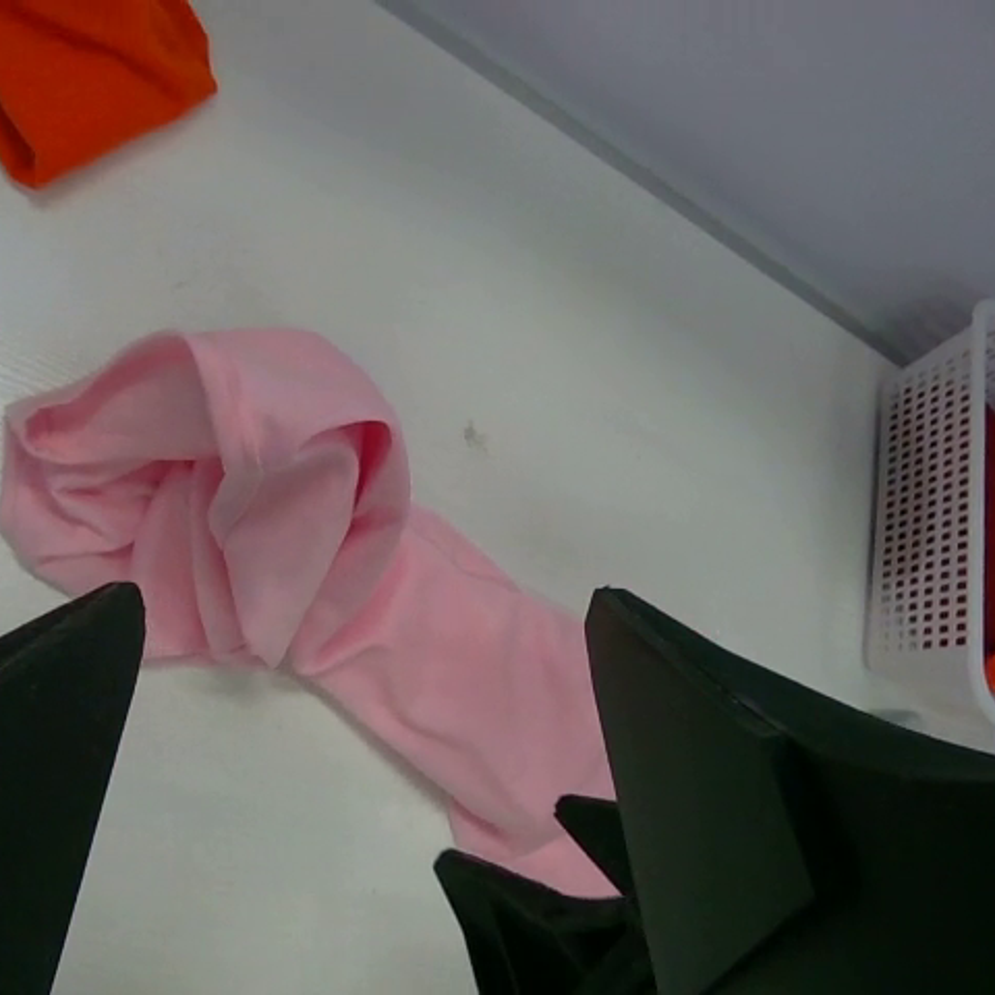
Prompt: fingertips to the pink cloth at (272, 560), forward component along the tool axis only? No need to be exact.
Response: approx. 11 cm

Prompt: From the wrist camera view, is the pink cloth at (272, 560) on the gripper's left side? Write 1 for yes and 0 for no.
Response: 1

